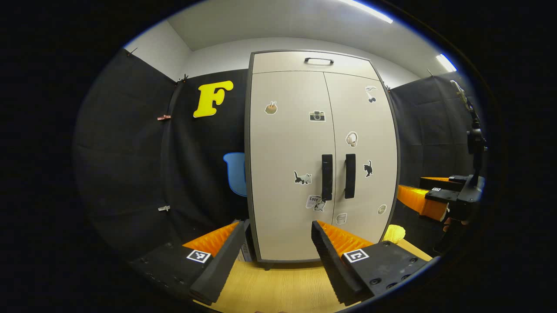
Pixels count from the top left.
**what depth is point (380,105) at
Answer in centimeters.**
38.0

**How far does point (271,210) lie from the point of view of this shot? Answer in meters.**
0.412

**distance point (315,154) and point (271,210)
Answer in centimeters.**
23.8

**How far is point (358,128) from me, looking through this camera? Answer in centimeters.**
38.9

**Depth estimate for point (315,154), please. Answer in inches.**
15.8

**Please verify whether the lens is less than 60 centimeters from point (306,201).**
yes

